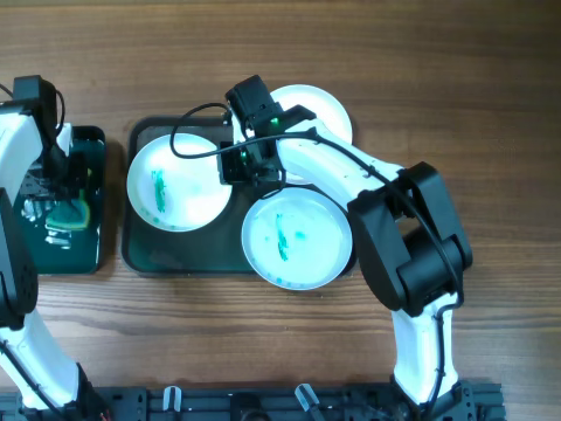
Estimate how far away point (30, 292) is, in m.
0.523
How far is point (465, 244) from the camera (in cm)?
52.4
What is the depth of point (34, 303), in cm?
52.9
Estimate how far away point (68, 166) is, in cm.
81.5
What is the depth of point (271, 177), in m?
0.867
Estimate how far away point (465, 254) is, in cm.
52.5
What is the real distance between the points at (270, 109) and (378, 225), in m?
0.297
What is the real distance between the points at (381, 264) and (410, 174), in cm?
9.2
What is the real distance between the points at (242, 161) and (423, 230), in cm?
34.9
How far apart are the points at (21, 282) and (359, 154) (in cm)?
36.9
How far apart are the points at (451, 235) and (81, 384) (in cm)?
48.9
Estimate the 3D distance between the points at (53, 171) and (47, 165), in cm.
2.5
